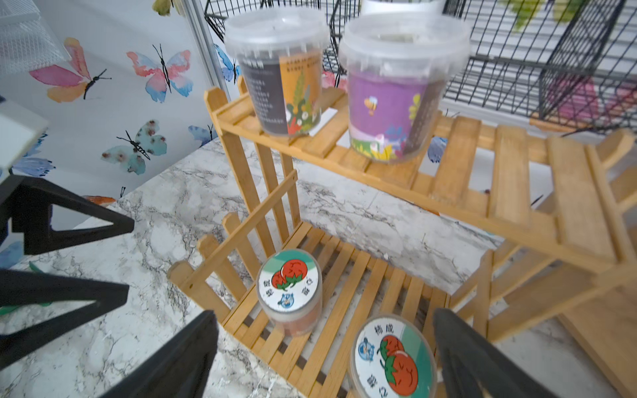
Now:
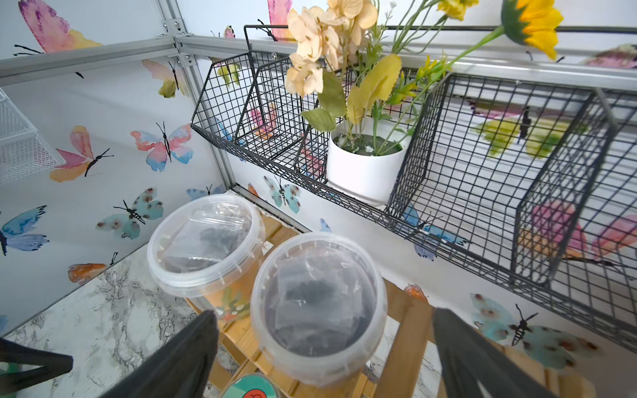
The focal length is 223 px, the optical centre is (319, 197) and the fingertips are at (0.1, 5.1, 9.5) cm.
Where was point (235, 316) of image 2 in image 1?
[299, 128]
